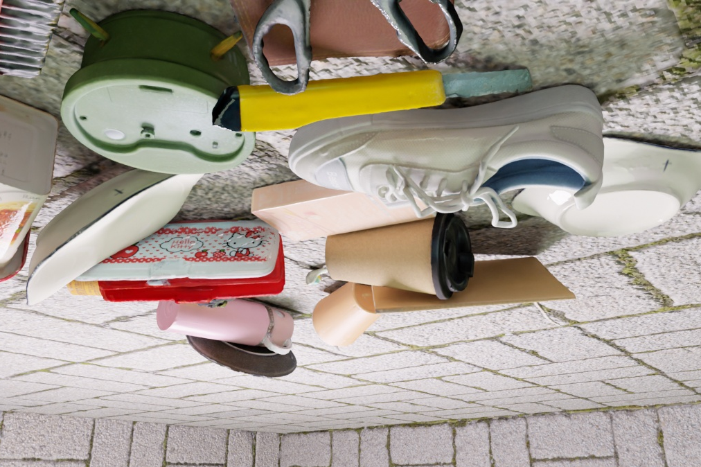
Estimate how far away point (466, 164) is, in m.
0.439
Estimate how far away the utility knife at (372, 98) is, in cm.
40.7
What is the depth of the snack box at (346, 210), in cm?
60.6
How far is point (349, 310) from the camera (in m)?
0.837
